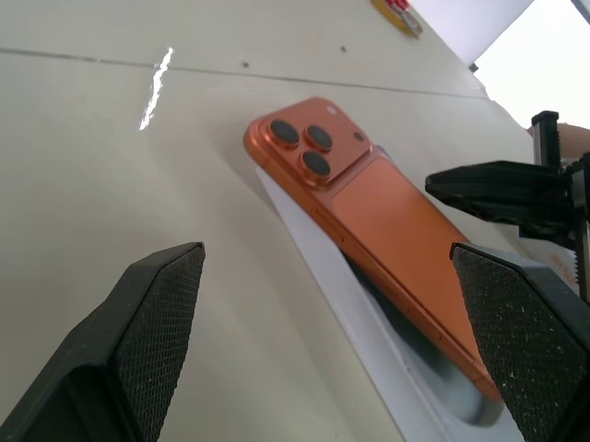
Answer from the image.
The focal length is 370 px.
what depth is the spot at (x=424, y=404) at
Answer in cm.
~15.1cm

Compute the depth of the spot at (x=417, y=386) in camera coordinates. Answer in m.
~0.155m

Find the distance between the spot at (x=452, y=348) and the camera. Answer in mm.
~152mm

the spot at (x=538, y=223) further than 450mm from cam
nope

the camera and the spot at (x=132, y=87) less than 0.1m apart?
nope

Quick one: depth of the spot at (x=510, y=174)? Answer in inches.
~7.5in

